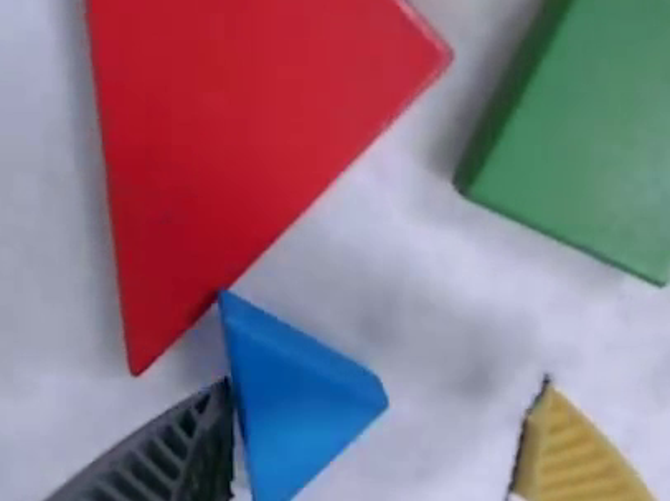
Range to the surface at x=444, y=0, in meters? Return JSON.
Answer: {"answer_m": 0.109}
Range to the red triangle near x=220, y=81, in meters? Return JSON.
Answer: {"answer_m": 0.102}
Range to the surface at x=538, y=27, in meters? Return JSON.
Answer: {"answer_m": 0.107}
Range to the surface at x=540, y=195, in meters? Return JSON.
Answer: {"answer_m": 0.108}
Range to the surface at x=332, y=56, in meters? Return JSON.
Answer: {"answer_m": 0.101}
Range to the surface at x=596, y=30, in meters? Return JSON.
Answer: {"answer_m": 0.101}
